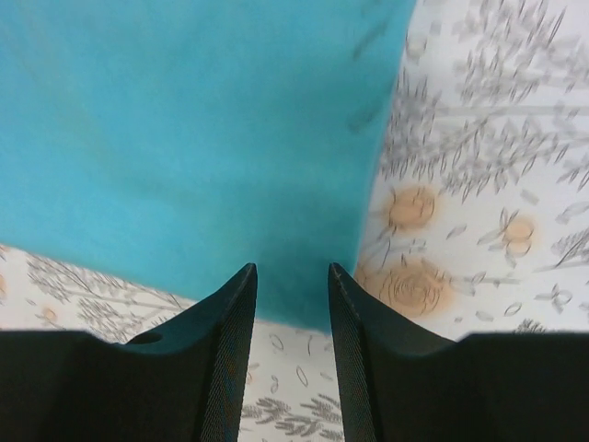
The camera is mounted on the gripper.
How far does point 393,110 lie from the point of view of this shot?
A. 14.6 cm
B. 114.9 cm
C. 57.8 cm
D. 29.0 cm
A.
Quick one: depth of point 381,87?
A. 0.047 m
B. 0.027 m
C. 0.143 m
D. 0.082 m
C.
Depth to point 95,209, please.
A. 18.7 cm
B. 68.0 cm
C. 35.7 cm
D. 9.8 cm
A.
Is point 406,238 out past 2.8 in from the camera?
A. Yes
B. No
A.
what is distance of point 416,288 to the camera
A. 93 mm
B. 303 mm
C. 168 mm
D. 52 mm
C.
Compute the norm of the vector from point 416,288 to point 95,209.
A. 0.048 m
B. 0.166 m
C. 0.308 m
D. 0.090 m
B.
